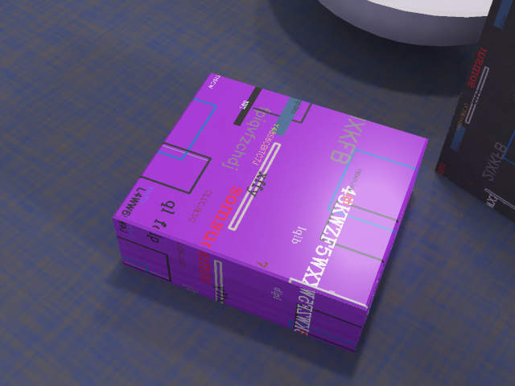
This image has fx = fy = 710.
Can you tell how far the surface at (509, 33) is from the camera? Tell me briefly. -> The camera is 0.217 meters from the surface at (509, 33).
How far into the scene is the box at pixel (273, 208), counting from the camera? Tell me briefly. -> Its depth is about 0.228 meters.
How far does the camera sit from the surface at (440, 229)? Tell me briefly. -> The camera is 0.261 meters from the surface at (440, 229).
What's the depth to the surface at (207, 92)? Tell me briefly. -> It's about 0.260 meters away.
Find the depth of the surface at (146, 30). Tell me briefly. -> The camera is 0.328 meters from the surface at (146, 30).
